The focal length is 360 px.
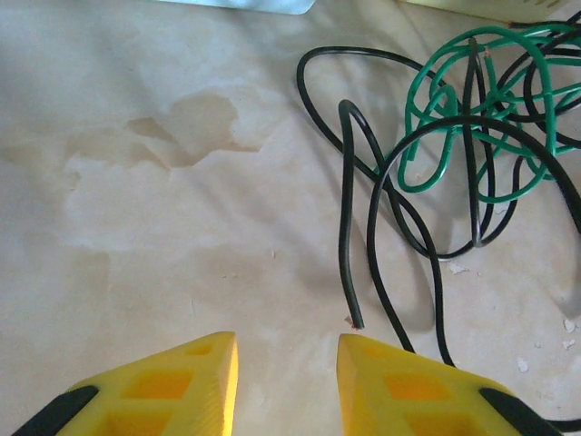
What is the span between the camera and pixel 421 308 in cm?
14.8

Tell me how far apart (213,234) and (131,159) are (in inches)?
1.43

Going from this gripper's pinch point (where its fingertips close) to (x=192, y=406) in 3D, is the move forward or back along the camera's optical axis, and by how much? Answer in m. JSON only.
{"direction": "back", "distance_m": 0.034}

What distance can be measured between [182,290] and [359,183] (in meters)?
0.09

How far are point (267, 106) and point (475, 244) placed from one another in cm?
11.6

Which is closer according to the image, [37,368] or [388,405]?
[388,405]

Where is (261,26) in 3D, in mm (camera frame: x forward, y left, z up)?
(155, 10, 85)

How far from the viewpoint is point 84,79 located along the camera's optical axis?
117 millimetres

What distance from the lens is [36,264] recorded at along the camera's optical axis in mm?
97

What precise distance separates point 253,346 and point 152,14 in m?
0.13

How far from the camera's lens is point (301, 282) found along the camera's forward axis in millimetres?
129

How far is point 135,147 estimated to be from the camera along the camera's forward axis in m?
0.12

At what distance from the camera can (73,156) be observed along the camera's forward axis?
4.28 inches

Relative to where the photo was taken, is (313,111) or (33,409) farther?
(313,111)

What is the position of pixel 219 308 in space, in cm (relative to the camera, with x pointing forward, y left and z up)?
(11.4, 2.1, -2.8)

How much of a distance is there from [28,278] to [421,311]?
138mm

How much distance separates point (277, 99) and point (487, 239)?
4.81 inches

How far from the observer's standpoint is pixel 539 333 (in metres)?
0.17

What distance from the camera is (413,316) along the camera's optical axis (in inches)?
5.73

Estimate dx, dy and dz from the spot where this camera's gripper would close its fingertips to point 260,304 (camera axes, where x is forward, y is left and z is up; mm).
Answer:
(26, 9, 6)

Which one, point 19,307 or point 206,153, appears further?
point 206,153

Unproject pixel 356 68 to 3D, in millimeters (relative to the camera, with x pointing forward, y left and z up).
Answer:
(173, -35, 74)

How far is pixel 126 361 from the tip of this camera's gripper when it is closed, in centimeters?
4.6

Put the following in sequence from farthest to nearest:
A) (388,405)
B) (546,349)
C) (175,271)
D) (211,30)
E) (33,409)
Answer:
(546,349) → (211,30) → (175,271) → (33,409) → (388,405)

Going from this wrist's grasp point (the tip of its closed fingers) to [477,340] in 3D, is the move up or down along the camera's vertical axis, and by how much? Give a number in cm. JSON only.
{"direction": "down", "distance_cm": 1.8}

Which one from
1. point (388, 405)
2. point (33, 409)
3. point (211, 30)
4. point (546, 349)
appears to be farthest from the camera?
point (546, 349)

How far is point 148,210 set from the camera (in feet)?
0.37
